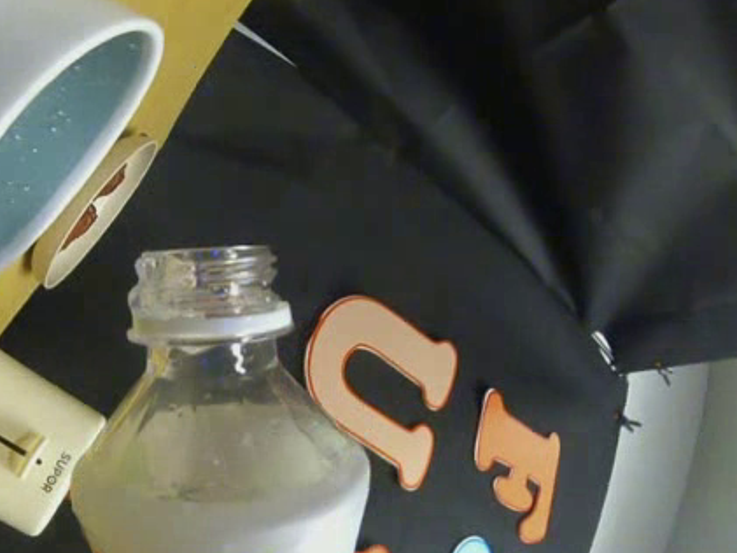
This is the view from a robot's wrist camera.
Question: Which has the larger depth value, the spot at pixel (380, 485) or the spot at pixel (683, 282)?
Answer: The spot at pixel (683, 282).

Question: Range to the spot at pixel (312, 315)?
Answer: 89.9 cm.

Question: Estimate the distance between the camera and the spot at pixel (683, 483).
Answer: 258.6 cm.

Question: Find the depth of the spot at pixel (587, 13).
Answer: 82.9 cm.

